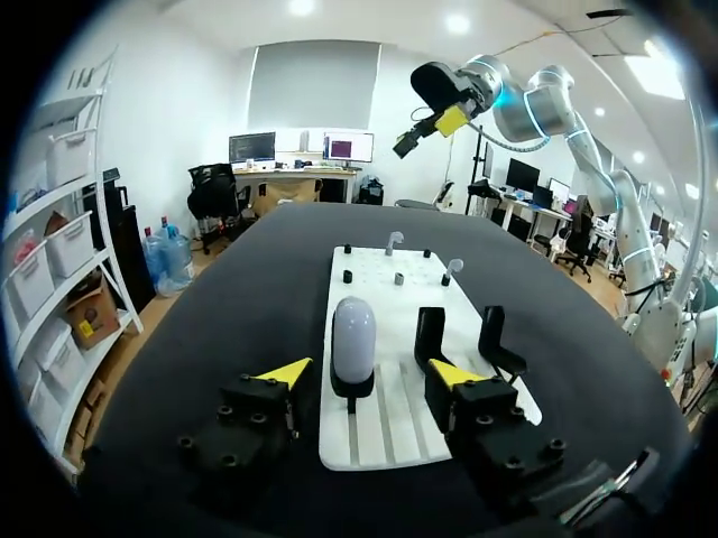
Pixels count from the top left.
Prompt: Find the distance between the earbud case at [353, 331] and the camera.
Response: I'd estimate 12.2 cm.

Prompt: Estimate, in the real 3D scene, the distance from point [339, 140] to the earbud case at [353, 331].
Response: Roughly 272.9 cm in a straight line.

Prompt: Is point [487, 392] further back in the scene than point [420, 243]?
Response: no

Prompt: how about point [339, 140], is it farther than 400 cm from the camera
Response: no

